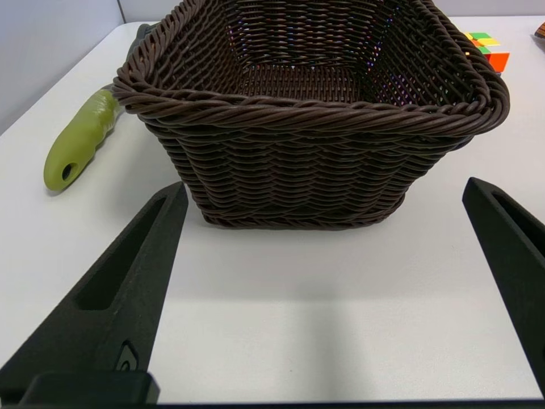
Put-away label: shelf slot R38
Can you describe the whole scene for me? A dark brown woven basket stands on a white tabletop, with the black fingers of a gripper reaching in from both sides. An object with a green handle lies to the left, and a cube with colored squares peeks out at the back right. A pale wall rises behind the table.
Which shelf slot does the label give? Slot R38.
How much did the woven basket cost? The photo can't show what the basket cost.
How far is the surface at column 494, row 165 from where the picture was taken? about 11.4 in
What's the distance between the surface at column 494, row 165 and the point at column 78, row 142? about 13.4 in
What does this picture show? A dark brown woven basket sits on a white surface between two black gripper fingers, with a green-handled item and a colorful cube partly hidden behind it.
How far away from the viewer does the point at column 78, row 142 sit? about 12.1 in
